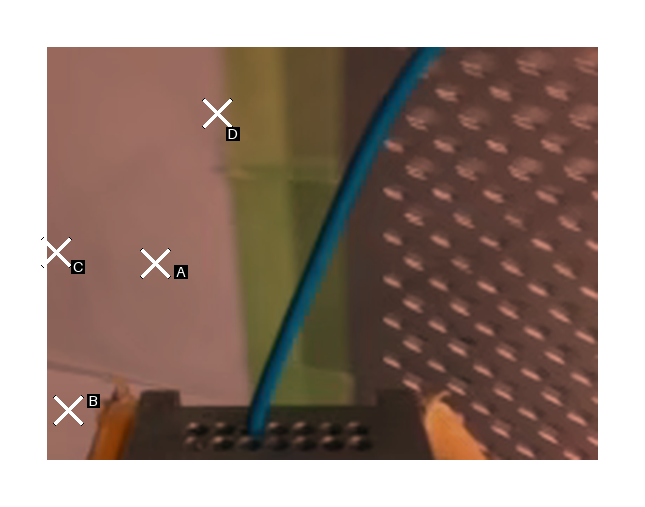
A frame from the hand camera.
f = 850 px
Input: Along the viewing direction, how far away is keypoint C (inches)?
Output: 16.4
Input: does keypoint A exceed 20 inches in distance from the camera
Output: no
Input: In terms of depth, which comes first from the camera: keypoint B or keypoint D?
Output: keypoint D
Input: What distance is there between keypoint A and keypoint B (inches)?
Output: 4.5
